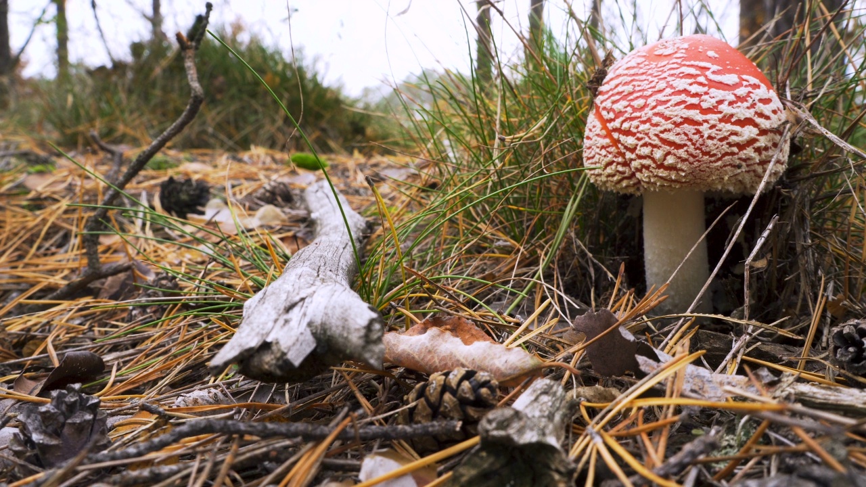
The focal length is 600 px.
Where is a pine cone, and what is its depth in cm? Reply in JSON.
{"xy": [61, 428], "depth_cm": 17.7}
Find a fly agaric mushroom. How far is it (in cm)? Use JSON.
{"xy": [682, 147], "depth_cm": 21.6}
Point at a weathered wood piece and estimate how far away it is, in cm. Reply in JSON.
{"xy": [309, 306], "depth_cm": 17.1}
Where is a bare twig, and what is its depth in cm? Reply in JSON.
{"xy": [260, 433], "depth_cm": 15.6}
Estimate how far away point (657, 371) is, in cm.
18.0
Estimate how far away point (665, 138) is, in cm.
21.8
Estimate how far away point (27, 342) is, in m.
0.275
